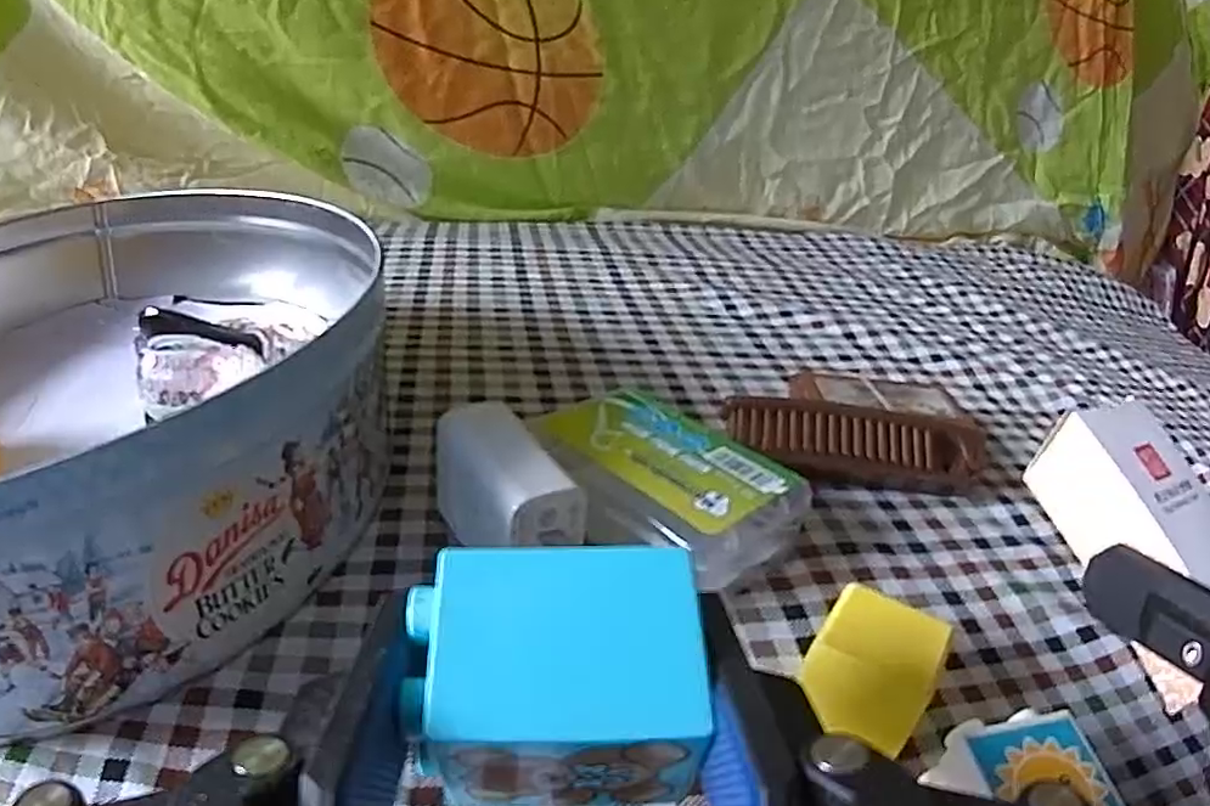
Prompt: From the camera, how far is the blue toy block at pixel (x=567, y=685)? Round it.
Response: approximately 9 centimetres

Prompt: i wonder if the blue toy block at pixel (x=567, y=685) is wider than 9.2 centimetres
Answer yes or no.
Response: no

